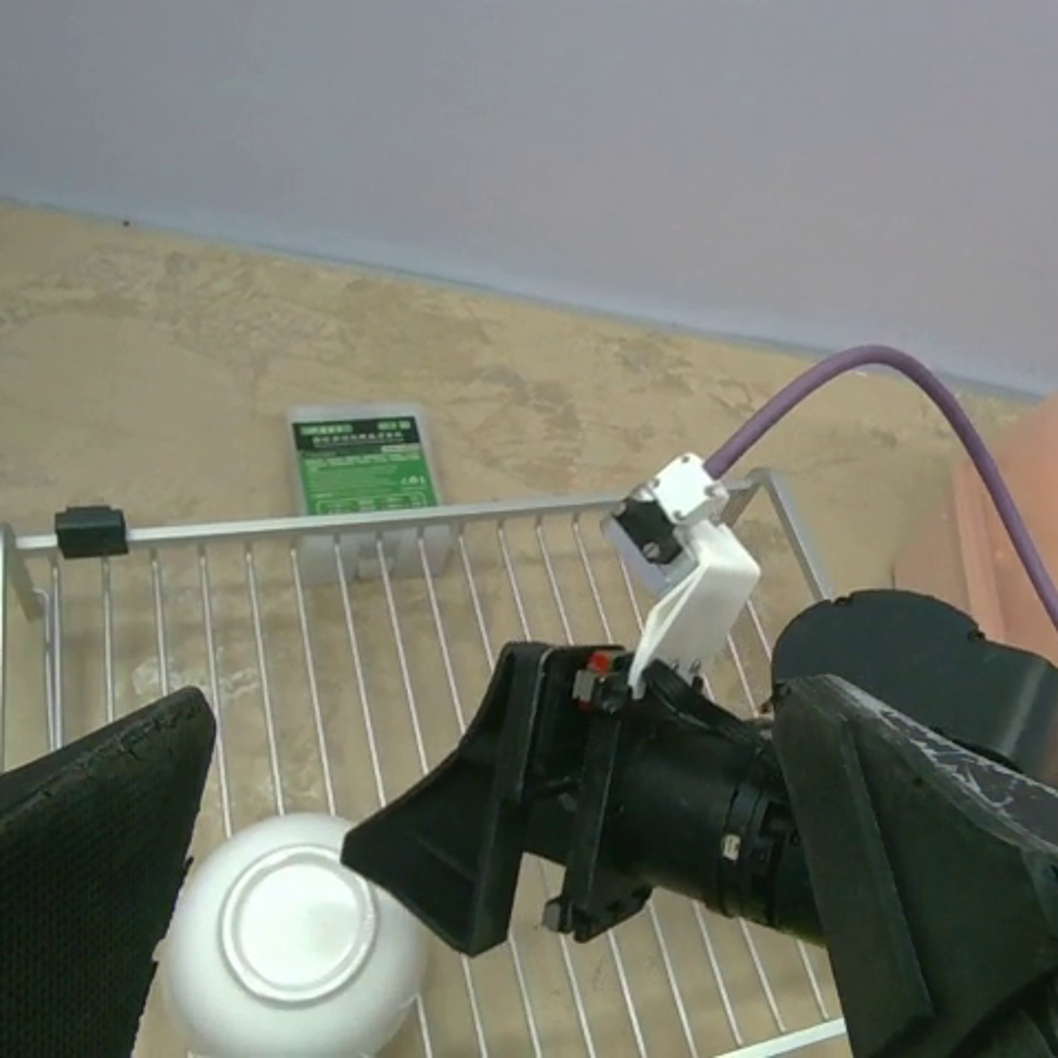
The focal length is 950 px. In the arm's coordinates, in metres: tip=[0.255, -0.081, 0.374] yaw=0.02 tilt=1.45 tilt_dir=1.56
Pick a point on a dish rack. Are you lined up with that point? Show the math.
Dish rack: pixel (336, 662)
Where the gripper would land if lowered straight down: (359, 997)
Gap right in the picture ~ -0.027 m
Gap up in the picture ~ 0.186 m
Picture right, in the arm's axes = (cos(yaw), sin(yaw)) = (cos(0.02), sin(0.02)) = (1.000, 0.020)
Picture up, in the arm's axes = (-sin(yaw), cos(yaw)) = (-0.020, 1.000)
Move = gap right * picture right + gap up * picture up = -0.027 * (1.000, 0.020) + 0.186 * (-0.020, 1.000) = (-0.031, 0.185) m
Goal = tip + move = (0.255, -0.081) + (-0.031, 0.185) = (0.224, 0.104) m
Distance to move = sqrt((-0.031)**2 + 0.185**2) = 0.188 m
Lined up (within 0.02 m)? 0.188 >= 0.02, so no
